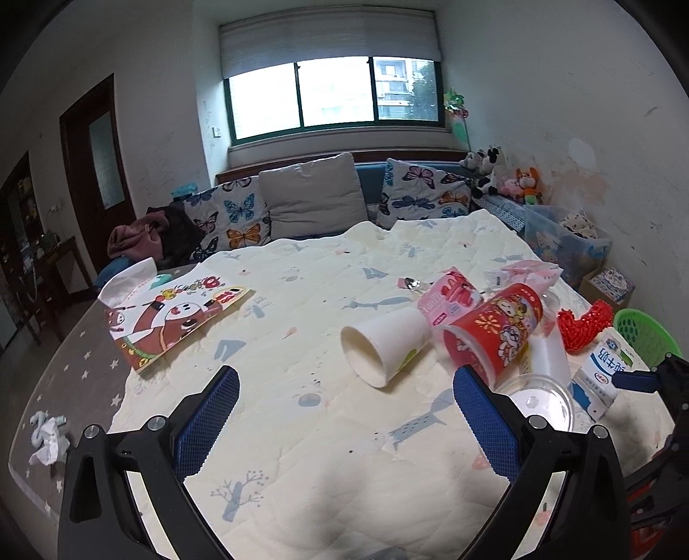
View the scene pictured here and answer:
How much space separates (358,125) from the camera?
2091 millimetres

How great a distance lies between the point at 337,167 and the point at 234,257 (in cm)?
112.9

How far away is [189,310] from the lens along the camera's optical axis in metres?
0.410

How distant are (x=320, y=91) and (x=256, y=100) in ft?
1.937

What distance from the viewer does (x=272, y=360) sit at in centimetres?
32.1

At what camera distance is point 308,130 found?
207.6 centimetres

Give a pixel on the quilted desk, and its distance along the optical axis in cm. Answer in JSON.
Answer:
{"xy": [301, 474], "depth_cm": 19.6}

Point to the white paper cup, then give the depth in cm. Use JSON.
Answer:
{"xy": [383, 344], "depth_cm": 24.9}

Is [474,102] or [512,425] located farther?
[474,102]

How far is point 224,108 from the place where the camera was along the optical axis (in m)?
1.790

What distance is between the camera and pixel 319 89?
1890 millimetres

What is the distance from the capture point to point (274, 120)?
79.14 inches

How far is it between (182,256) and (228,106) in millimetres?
1547

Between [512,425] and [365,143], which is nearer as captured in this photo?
[512,425]

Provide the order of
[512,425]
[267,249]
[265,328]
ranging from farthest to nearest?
[267,249], [265,328], [512,425]

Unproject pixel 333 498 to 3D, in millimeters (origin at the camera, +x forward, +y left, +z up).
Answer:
(176, 9, -173)

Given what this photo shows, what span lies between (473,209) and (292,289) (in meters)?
1.597

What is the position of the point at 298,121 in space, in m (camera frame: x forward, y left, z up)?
(2.042, 0.412, 1.579)

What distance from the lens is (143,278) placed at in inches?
16.58
